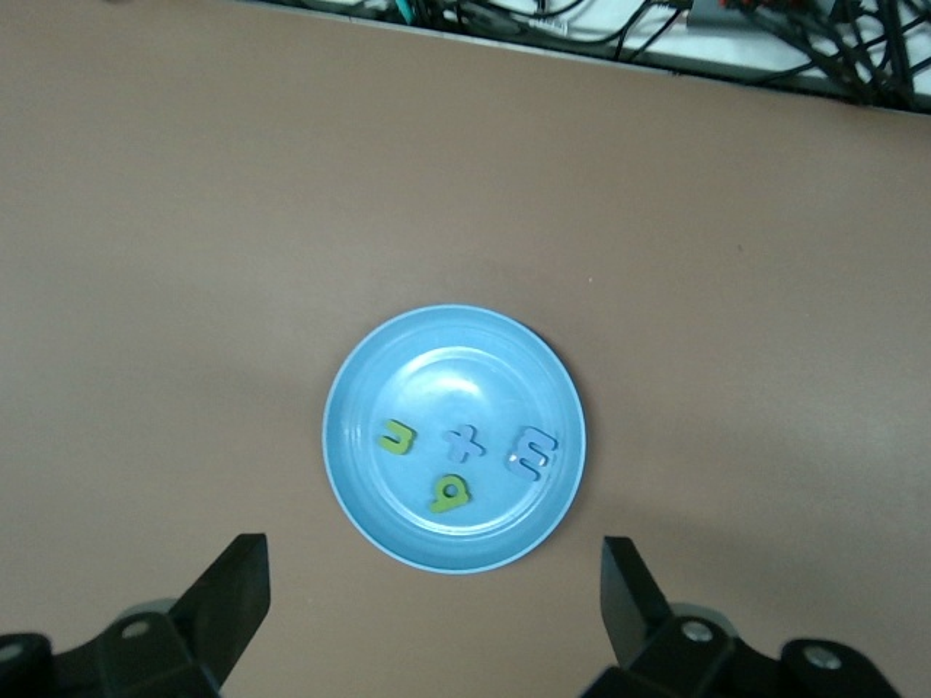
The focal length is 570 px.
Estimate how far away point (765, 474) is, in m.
0.403
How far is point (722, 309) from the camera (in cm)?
41.3
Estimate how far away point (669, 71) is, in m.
0.427
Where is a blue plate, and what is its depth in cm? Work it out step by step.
Position in the image: (454, 422)
Endpoints: (453, 306), (453, 573)
Size in pixels = 573 − 306 = 267 px
Physical size ≈ 19.9 cm
Depth = focal length × physical size / size in pixels = 570 × 19.9 / 267 = 42.5 cm
